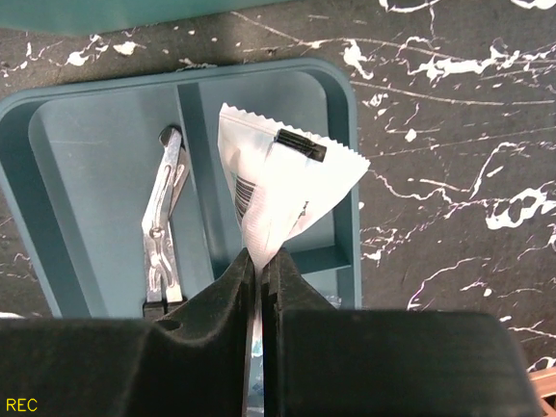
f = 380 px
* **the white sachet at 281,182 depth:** 12 cm
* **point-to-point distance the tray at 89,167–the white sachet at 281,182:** 12 cm
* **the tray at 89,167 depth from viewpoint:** 19 cm
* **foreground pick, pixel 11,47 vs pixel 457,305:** pixel 11,47
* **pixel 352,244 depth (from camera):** 20 cm
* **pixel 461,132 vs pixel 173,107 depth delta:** 3 cm
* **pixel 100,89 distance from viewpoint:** 15 cm
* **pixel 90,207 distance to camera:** 19 cm
